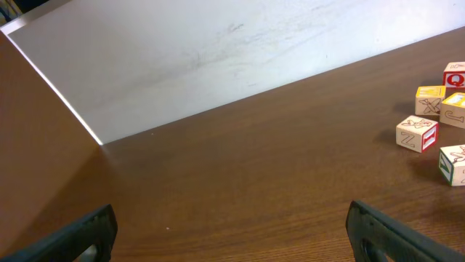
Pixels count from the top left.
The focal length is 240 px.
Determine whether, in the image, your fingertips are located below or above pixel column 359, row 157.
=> Below.
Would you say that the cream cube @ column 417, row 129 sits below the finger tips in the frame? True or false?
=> False.
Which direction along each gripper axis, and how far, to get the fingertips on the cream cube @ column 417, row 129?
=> Right 22.1cm, down 4.9cm and forward 18.2cm.
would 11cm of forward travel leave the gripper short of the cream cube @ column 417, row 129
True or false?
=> True.
